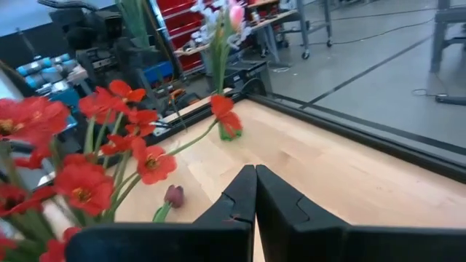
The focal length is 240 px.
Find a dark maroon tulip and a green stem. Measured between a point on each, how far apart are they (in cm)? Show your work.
Dark maroon tulip: at (173, 197), depth ≈ 45.8 cm
Green stem: at (162, 212), depth ≈ 44.9 cm
Offset in the image plane ≈ 3.2 cm
Depth offset = 45.8 − 44.9 = 0.9 cm
Straight-line distance = √(offset in the image plane² + depth offset²) = √(3.2² + 0.9²) = 3.3 cm
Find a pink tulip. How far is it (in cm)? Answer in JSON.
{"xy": [237, 10], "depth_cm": 47.8}
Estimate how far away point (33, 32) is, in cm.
326.0
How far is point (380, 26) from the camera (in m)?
3.721
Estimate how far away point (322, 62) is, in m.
3.439
